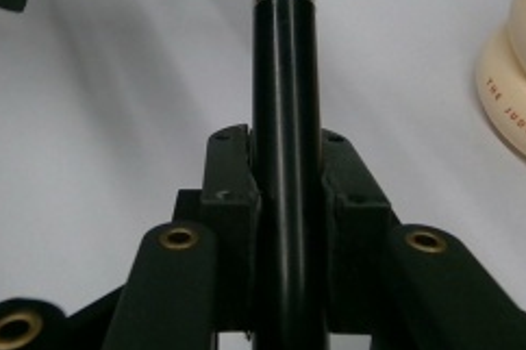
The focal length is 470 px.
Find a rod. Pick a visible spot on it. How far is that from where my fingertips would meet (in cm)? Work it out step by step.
Where the fingertips would meet: pixel (265, 155), depth: about 11.2 cm
Rod: pixel (290, 327), depth: about 7.5 cm
Ahead = object depth - fingertip depth = 7.5 - 11.2 = -3.7 cm
Right of the fingertips: about 0.1 cm
Down from the fingertips: about 2.5 cm
Straight-line distance = sqrt(ahead^2 + right^2 + down^2) = sqrt((-3.7)^2 + 0.1^2 + 2.5^2) = 4.5 cm
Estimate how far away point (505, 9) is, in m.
0.274
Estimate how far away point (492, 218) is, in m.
0.197
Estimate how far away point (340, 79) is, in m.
0.244
